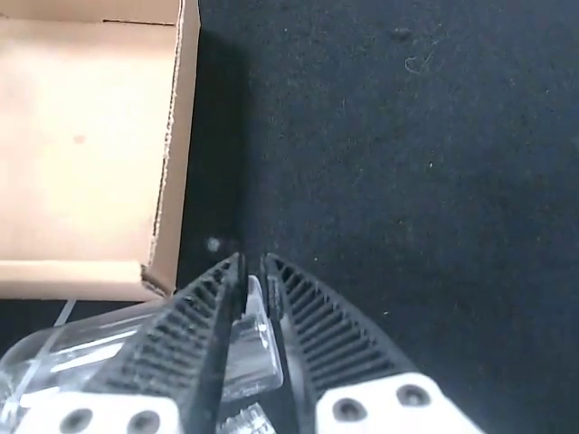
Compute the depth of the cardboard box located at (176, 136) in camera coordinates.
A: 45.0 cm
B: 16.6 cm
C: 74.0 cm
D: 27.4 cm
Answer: B
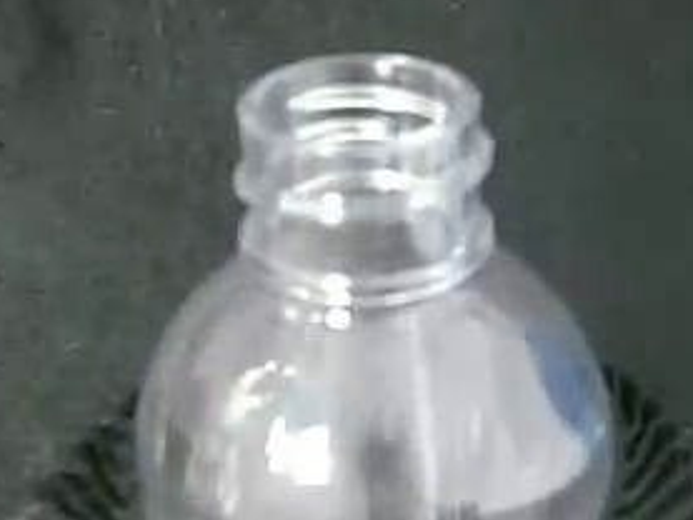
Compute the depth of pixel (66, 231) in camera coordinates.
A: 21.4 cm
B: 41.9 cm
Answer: A
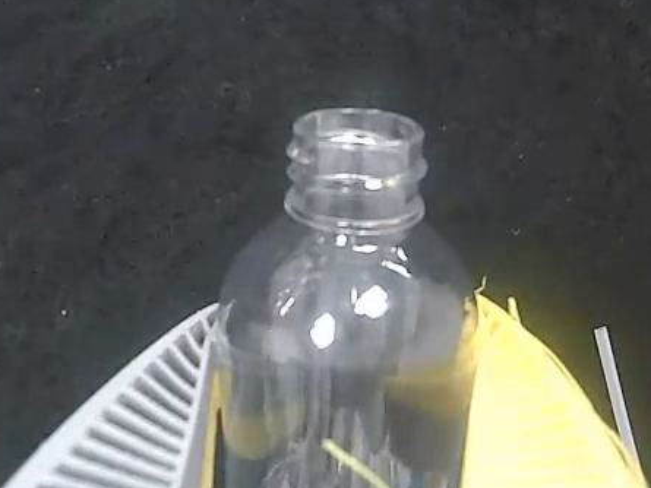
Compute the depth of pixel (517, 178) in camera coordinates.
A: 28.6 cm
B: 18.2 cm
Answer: B
